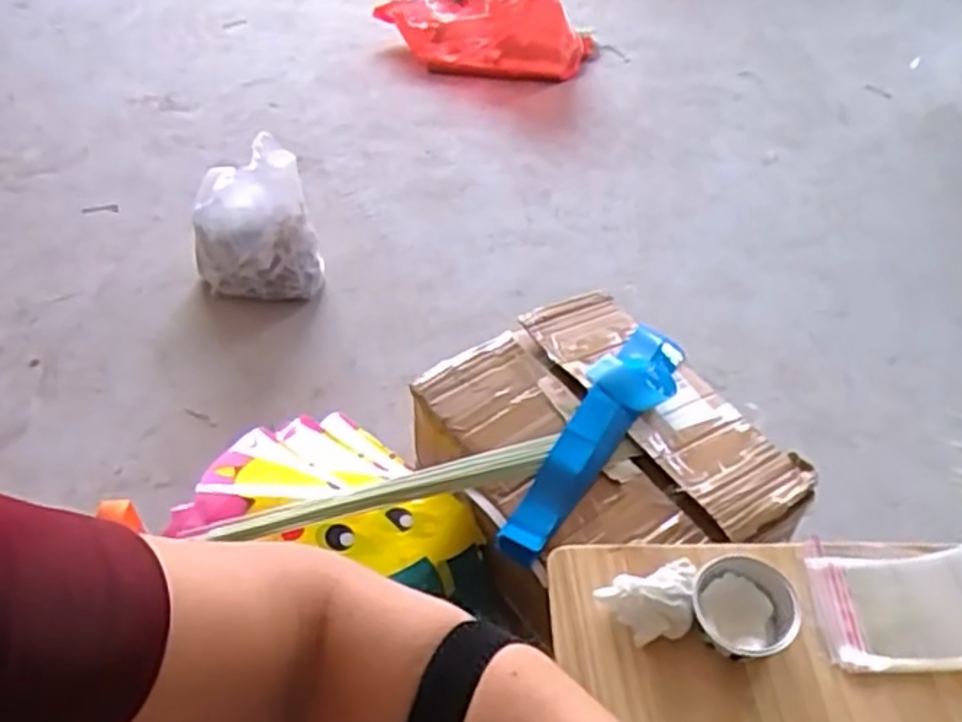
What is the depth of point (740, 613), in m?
0.655
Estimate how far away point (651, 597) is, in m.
0.653
